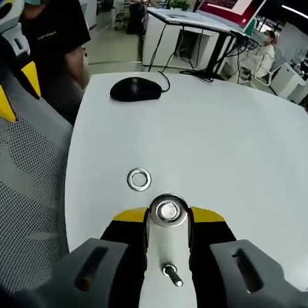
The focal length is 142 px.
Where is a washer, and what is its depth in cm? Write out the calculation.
Position in the image: (139, 179)
Edges: (127, 179), (151, 179)
Apparent size = 151 - 127 = 24 px
True size ~ 3.6 cm
Depth = focal length * true size / apparent size = 142 * 3.6 / 24 = 21.3 cm
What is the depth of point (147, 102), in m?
0.295
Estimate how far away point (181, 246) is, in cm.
16.3
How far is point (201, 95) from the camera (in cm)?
34.1
